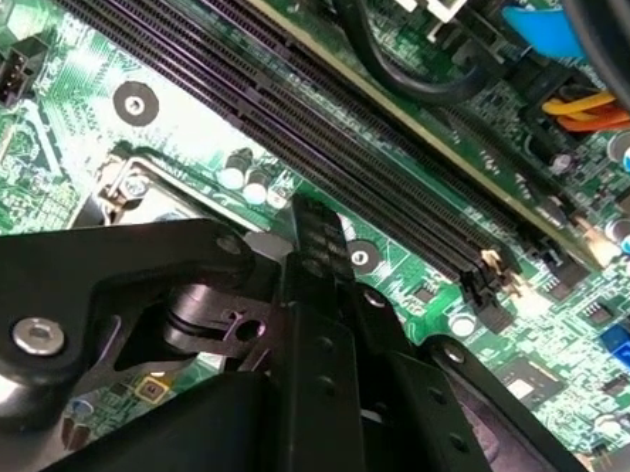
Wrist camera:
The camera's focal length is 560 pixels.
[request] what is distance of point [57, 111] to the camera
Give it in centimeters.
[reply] About 14.7 cm
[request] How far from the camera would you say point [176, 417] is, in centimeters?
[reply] About 7.3 cm
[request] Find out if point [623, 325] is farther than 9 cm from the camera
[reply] Yes
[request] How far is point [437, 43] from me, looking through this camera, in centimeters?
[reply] About 12.7 cm
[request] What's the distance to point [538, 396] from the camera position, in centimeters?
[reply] About 18.8 cm
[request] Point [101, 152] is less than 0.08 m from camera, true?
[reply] No
